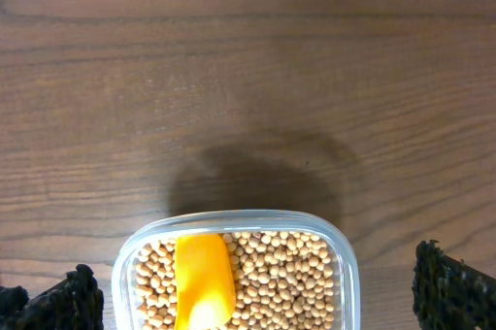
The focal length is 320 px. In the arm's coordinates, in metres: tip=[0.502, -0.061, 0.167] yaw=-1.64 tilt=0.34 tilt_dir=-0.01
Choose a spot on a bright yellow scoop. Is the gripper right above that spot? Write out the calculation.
Bright yellow scoop: pixel (204, 277)
Spot straight below the gripper: (250, 213)
Offset right in the image ≈ -0.028 m
Offset up in the image ≈ -0.038 m
Image right, in the arm's axes = (cos(yaw), sin(yaw)) = (cos(-1.64), sin(-1.64)) = (-0.069, -0.998)
Image up, in the arm's axes = (-sin(yaw), cos(yaw)) = (0.998, -0.069)
Move = offset right * image right + offset up * image up = -0.028 * (-0.069, -0.998) + (-0.038) * (0.998, -0.069) = (-0.036, 0.031) m
Target = tip + move = (0.502, -0.061) + (-0.036, 0.031) = (0.466, -0.030) m
Distance to move = sqrt((-0.036)^2 + 0.031^2) = 0.048 m
Lined up (within 0.02 m)? 0.048 >= 0.02, so no
